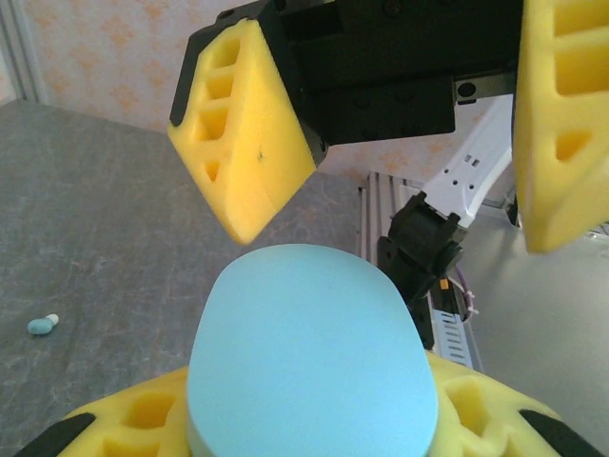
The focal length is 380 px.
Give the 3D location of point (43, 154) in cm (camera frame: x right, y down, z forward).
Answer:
(-42.8, -12.4, 61.8)

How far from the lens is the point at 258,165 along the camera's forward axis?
105mm

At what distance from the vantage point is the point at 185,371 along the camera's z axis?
0.080 meters

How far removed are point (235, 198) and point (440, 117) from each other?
0.088 metres

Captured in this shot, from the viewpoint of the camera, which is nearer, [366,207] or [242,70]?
[242,70]

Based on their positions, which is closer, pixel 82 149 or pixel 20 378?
pixel 20 378

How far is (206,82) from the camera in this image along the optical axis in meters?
0.107

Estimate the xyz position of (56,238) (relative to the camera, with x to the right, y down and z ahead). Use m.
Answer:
(-0.321, 0.012, 0.490)

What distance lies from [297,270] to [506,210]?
2.610 ft

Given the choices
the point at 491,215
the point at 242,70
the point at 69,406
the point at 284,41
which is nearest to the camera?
the point at 242,70

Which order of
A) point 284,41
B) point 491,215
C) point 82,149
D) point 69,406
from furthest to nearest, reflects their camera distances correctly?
point 491,215, point 82,149, point 69,406, point 284,41

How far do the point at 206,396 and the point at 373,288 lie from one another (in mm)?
39

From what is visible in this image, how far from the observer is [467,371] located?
74 mm

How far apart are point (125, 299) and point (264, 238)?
0.210 metres

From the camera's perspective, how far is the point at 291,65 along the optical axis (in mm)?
128

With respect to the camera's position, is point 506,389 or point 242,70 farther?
point 242,70

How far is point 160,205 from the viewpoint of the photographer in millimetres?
580

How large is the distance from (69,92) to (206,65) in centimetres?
83.3

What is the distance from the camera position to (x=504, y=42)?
11.5cm

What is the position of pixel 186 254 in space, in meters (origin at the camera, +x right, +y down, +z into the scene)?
(-0.155, 0.035, 0.515)

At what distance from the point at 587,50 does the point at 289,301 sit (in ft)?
0.233

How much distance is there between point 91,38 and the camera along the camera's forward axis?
0.695 metres

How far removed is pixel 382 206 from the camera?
0.697m
